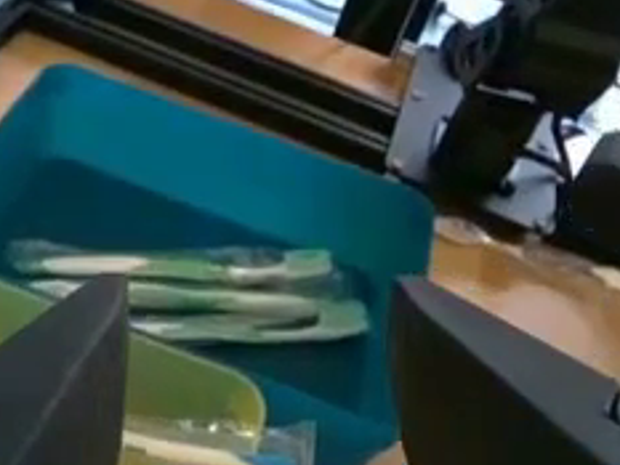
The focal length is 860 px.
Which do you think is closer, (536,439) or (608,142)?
(536,439)

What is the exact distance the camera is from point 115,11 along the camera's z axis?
0.682 metres

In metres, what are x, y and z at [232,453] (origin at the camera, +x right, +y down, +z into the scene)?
(-0.032, 0.088, 0.353)

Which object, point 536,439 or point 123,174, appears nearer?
point 536,439

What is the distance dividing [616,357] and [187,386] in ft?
1.048

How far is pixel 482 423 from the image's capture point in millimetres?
84

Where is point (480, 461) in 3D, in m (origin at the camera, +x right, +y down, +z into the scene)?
(0.015, 0.021, 0.084)

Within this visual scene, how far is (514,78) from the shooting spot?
58.4 centimetres

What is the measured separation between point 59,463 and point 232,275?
442 millimetres

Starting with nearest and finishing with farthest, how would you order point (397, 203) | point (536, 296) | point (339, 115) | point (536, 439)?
1. point (536, 439)
2. point (397, 203)
3. point (536, 296)
4. point (339, 115)

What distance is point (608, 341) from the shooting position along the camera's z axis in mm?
603

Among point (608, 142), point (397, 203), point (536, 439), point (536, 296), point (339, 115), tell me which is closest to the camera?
point (536, 439)

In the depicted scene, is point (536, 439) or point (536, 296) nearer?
point (536, 439)

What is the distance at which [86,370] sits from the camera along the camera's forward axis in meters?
0.078

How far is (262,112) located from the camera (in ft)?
2.155

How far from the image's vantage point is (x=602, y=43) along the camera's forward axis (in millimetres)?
567

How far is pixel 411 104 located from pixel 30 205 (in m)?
0.327

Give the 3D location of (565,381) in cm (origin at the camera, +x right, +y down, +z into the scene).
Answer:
(2.2, 1.3, 8.1)

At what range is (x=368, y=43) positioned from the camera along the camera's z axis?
1.000 meters

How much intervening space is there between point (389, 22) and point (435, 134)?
0.342 meters

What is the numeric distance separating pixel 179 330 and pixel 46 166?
0.509ft

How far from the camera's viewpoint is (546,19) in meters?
0.563
